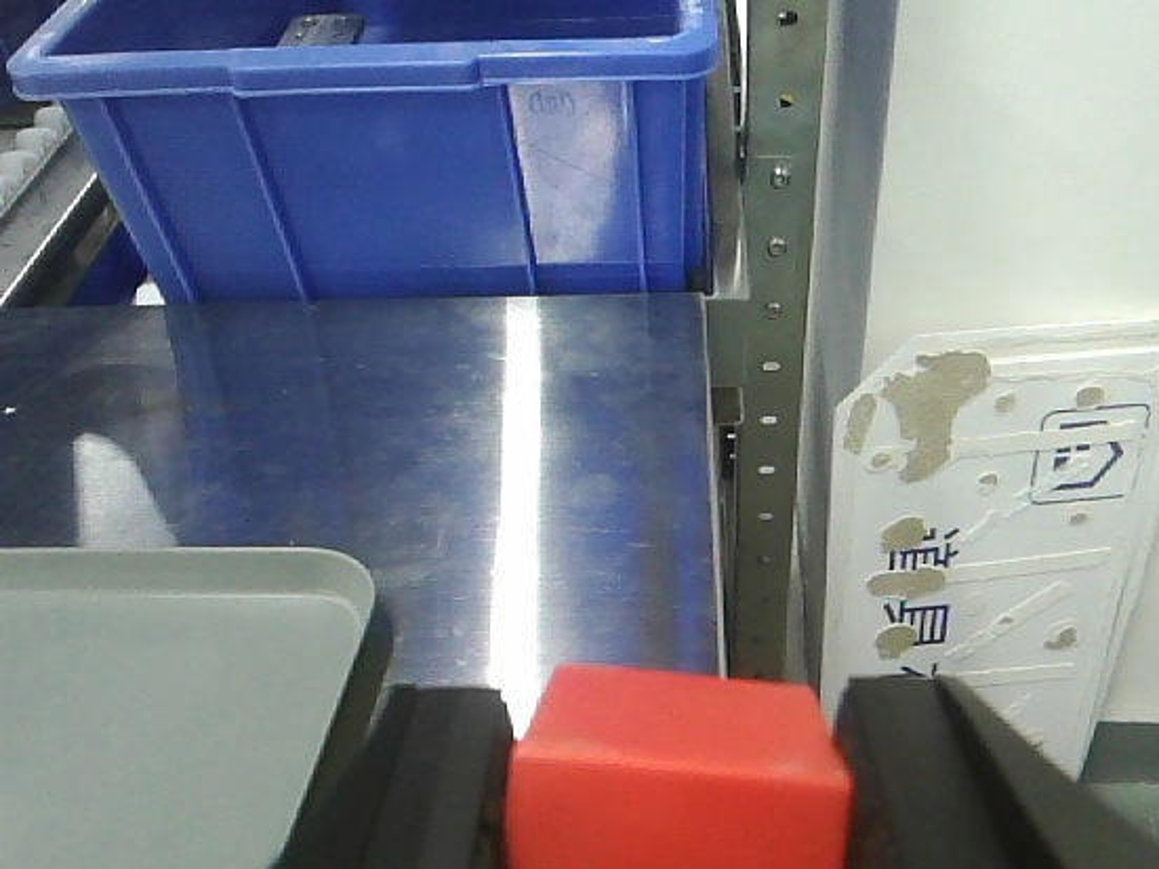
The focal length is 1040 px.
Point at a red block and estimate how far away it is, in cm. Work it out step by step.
Position in the image: (680, 832)
Endpoints: (506, 835), (844, 850)
Span in pixels = √((844 - 506)² + (850 - 835)²) = 338 px
Real span ≈ 3.1 cm
Distance = focal length · real span / span in pixels = 1040 · 3.1 / 338 = 9.5 cm
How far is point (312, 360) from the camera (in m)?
0.557
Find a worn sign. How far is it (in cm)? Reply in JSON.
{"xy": [1008, 524], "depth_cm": 97.0}
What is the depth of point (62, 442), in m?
0.504
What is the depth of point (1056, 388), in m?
0.895
